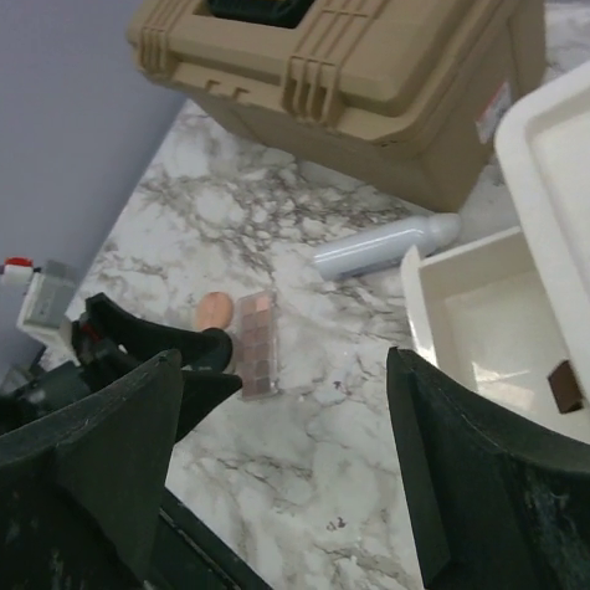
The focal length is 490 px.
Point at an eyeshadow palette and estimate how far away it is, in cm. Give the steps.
Pixel: (256, 367)
Edge pixels: (256, 295), (256, 398)
Span in the image = 398 − 295 = 103 px
True span ≈ 13.0 cm
Depth = focal length × true span / span in the image = 490 × 13.0 / 103 = 61.8 cm
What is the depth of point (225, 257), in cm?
67.5
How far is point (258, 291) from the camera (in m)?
0.624
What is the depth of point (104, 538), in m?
0.091
